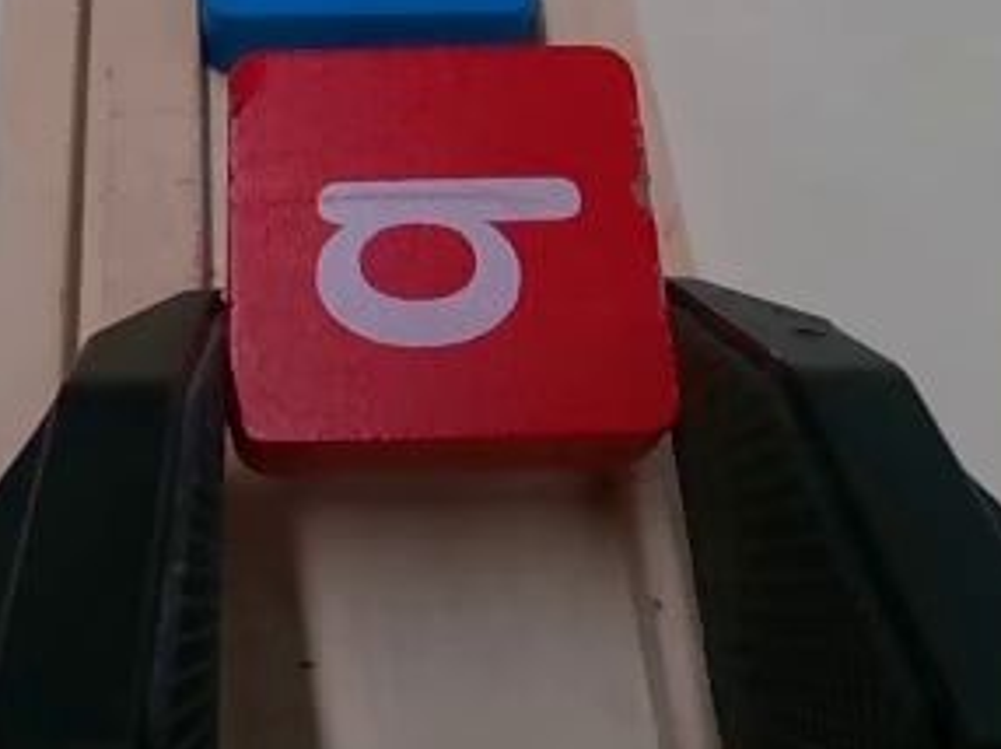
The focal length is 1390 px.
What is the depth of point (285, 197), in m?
0.101
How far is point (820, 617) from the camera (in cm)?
7.0
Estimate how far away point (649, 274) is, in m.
0.097
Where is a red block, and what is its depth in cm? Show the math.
Position in the image: (442, 236)
Edges: (232, 260), (655, 256)
Size in the image = √((655 − 232)² + (260 − 256)²) = 423 px
Actual size ≈ 3.0 cm
Depth = focal length × actual size ÷ size in the image = 1390 × 3.0 ÷ 423 = 9.9 cm
